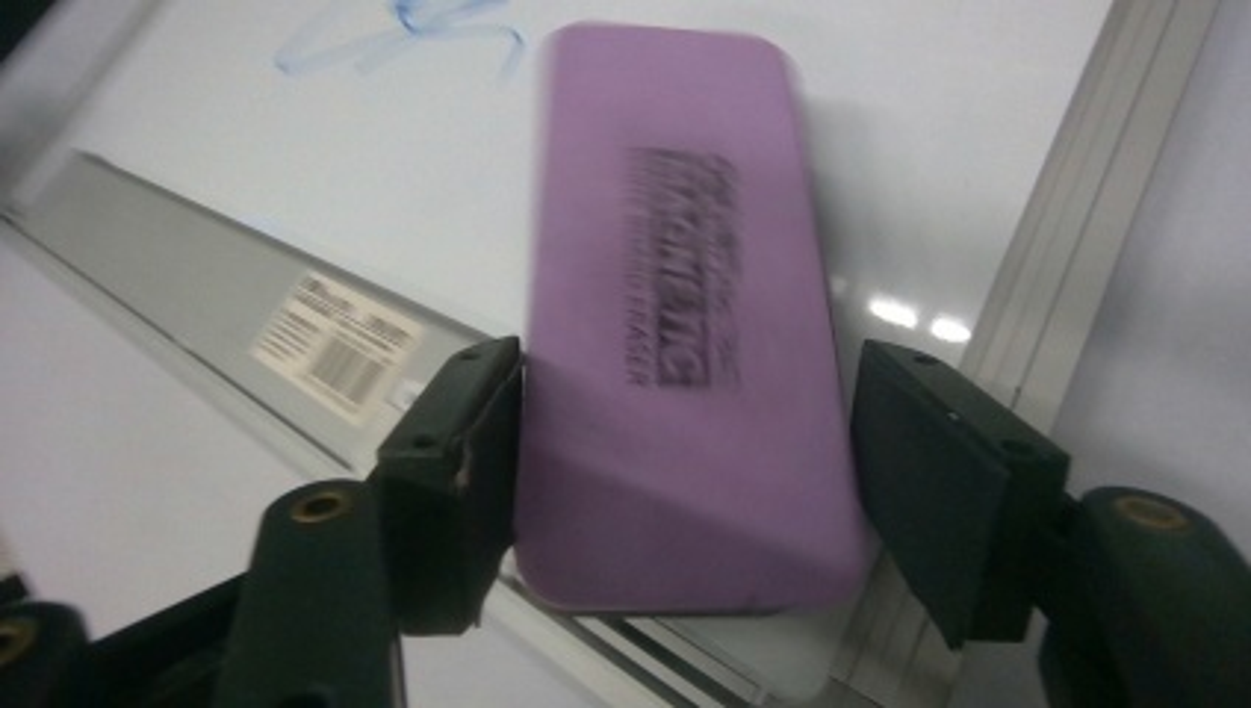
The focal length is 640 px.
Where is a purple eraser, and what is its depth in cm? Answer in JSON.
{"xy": [688, 508], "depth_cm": 8.8}
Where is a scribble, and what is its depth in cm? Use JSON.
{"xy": [376, 51], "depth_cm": 24.2}
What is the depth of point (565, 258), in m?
0.10
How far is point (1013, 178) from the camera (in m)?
0.13
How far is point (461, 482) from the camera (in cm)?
7.0
